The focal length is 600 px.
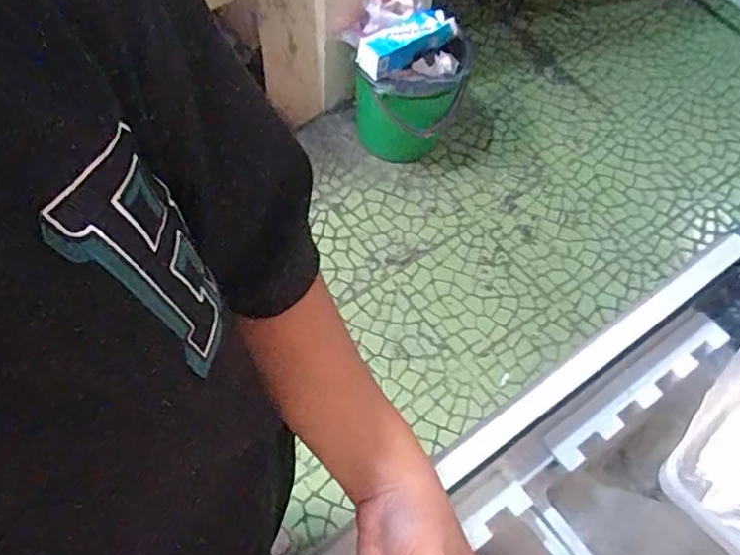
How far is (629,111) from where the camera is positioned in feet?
5.931

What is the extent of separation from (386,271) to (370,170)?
308 mm

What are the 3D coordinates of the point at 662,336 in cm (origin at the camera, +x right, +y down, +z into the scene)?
(32.1, 6.6, 67.9)

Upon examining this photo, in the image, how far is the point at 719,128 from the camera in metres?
1.769

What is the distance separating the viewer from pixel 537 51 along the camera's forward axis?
193.9 cm

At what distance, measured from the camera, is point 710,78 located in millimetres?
1856

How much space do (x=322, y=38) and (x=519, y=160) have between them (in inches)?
25.10

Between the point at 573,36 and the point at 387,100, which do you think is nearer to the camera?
the point at 387,100

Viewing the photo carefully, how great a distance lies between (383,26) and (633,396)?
3.658 ft

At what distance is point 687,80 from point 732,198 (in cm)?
41.6

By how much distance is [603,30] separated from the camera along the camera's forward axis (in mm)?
1948

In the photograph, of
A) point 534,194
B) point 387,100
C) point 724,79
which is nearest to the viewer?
point 387,100

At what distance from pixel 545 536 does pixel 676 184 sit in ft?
4.459

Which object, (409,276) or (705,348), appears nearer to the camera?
(705,348)

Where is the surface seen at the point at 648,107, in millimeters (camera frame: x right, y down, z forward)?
(807, -493, 1821)

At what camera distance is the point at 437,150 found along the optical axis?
1.725 meters

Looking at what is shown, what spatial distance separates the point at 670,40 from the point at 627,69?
17.2 cm

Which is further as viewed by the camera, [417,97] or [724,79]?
[724,79]

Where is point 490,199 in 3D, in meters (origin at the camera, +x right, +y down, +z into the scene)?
(0.323, -0.210, 1.660)

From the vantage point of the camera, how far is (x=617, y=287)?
1.542 meters

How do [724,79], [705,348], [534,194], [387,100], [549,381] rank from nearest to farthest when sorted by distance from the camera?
1. [549,381]
2. [705,348]
3. [387,100]
4. [534,194]
5. [724,79]

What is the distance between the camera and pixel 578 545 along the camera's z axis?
628mm

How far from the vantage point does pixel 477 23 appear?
195.7cm
